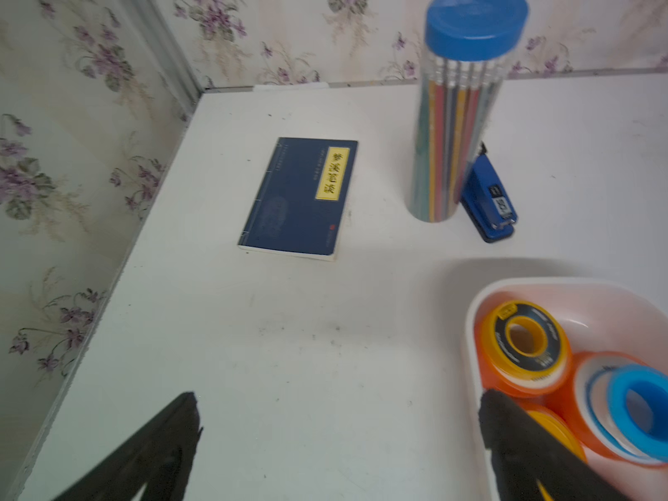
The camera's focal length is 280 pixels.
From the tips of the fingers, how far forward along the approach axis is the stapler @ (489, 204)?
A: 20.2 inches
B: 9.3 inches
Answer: B
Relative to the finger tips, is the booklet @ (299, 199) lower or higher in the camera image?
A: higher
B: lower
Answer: A
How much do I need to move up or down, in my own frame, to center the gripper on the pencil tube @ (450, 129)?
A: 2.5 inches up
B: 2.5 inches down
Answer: A
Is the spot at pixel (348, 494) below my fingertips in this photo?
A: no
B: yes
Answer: B
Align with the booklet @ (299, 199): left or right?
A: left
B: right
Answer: A
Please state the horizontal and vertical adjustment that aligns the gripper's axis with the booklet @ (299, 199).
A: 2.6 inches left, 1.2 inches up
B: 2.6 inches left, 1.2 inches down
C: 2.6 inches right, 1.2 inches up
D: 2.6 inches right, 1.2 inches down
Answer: B
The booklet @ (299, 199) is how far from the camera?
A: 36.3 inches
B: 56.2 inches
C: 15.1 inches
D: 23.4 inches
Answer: C
